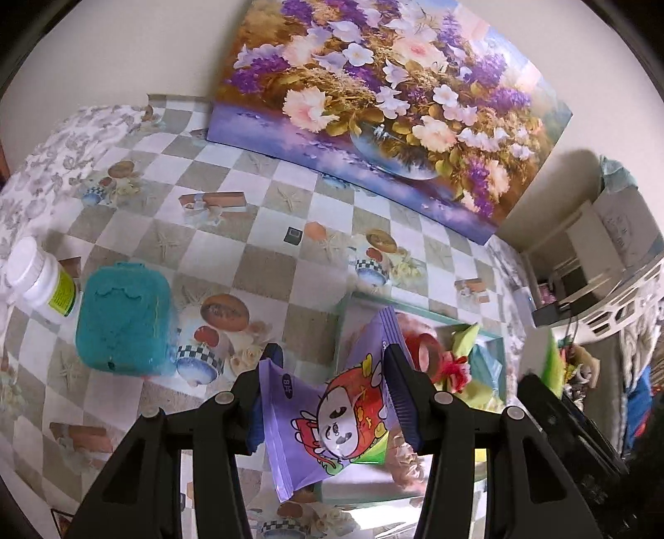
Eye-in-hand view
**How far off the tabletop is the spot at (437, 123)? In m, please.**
0.160 m

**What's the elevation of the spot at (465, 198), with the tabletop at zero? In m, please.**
0.071 m

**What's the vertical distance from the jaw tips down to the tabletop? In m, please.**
0.140 m

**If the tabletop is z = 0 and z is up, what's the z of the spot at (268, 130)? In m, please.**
0.042 m

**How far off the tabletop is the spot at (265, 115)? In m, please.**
0.066 m

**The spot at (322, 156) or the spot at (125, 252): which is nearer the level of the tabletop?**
the spot at (125, 252)

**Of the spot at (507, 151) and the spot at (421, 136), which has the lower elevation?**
the spot at (421, 136)

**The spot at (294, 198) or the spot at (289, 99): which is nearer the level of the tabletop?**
the spot at (294, 198)

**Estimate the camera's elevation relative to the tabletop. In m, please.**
0.265 m

